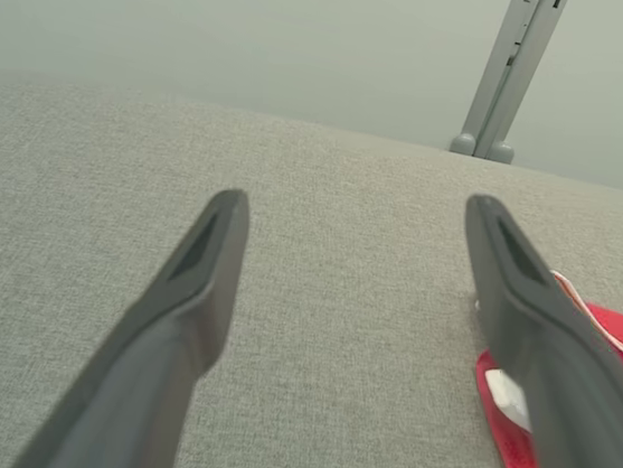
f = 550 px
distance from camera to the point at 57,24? 31.3 in
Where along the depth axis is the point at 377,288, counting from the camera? 12.5 in
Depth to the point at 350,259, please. 13.1 in
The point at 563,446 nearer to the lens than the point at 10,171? yes
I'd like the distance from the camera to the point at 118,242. 12.2 in
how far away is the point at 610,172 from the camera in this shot 35.7 in
